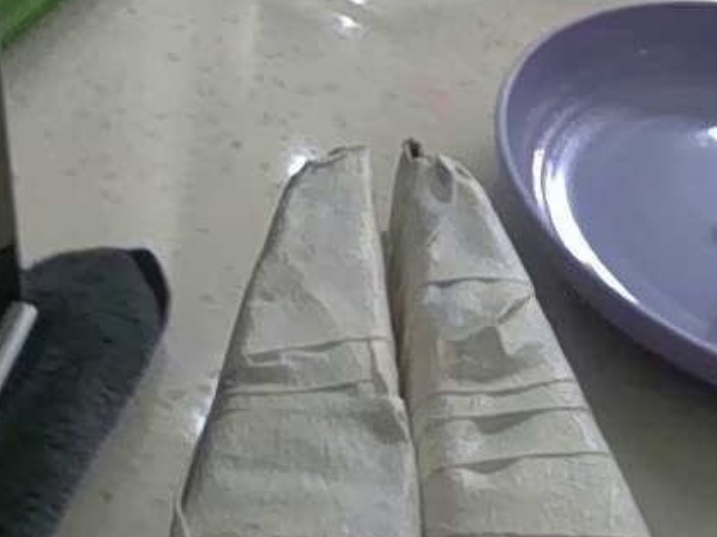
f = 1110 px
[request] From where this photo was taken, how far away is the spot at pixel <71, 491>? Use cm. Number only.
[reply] 24.3
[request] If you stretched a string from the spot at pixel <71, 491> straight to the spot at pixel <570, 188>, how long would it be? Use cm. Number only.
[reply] 18.6
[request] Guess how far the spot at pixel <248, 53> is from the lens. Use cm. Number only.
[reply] 39.8
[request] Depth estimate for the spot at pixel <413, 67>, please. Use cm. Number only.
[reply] 40.4
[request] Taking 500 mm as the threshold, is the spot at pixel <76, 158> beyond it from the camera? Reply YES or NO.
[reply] NO.
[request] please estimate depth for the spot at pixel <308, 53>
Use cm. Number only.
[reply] 40.3
